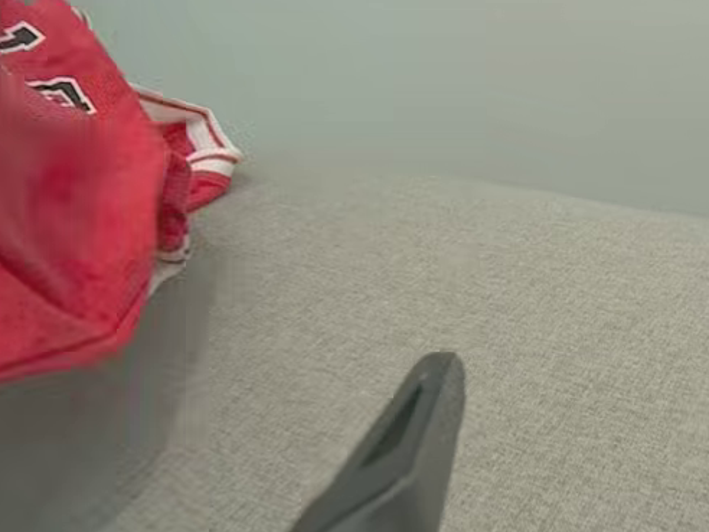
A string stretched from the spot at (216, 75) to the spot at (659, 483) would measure 777 mm.
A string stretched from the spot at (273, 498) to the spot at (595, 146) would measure 500 mm.
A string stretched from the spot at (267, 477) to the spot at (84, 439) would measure 70 mm.
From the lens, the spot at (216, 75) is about 872 mm away.
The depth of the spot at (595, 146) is 618 mm.
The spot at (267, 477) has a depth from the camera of 220 mm.
